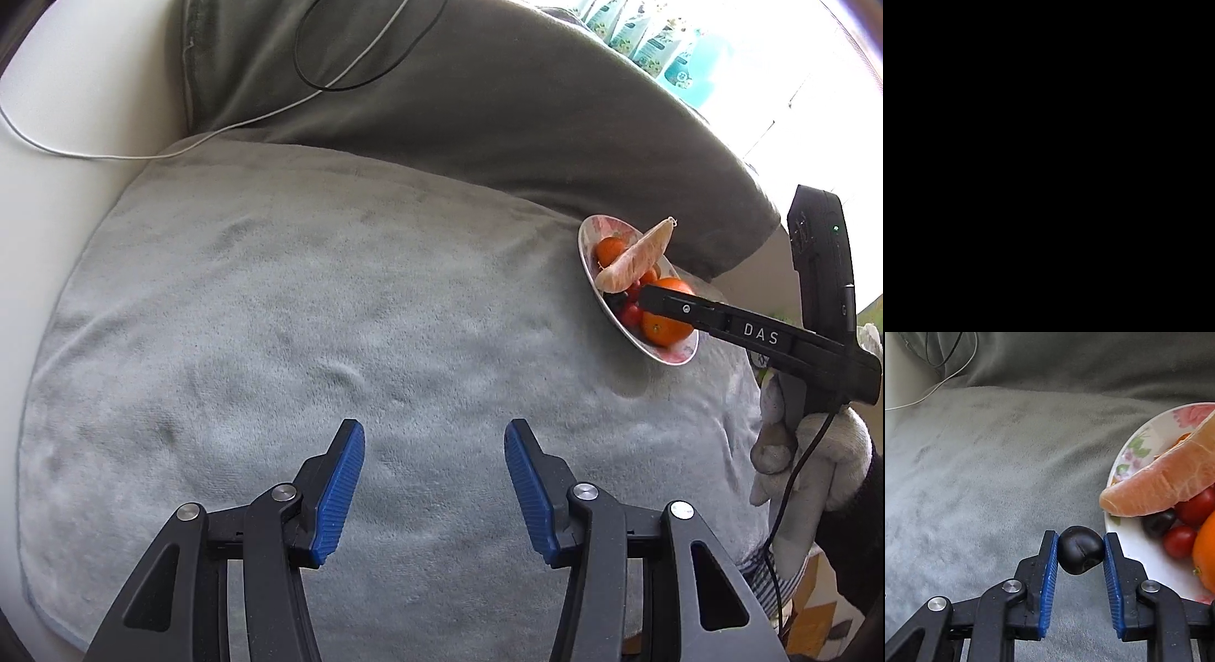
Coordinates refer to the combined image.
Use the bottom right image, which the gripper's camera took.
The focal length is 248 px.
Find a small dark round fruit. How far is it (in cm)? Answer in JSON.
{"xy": [1080, 550], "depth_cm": 10.7}
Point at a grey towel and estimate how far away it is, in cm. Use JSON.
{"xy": [964, 504], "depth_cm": 24.4}
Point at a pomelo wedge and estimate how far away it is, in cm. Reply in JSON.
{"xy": [1176, 473], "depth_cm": 14.2}
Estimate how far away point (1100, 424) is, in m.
0.244
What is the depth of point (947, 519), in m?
0.242
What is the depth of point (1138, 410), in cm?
23.9
